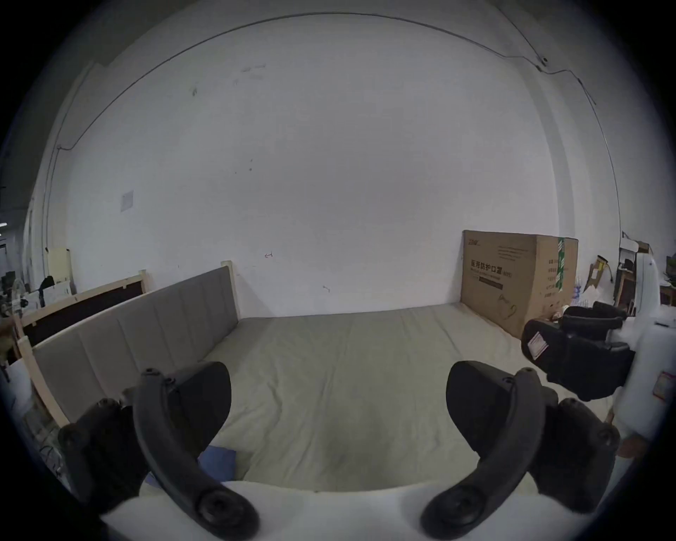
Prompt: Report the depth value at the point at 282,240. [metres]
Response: 1.128 m

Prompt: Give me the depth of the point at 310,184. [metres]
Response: 1.071 m

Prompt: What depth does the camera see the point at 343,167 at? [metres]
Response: 1.054 m

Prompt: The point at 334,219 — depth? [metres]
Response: 1.114 m

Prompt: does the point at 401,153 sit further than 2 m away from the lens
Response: Nope

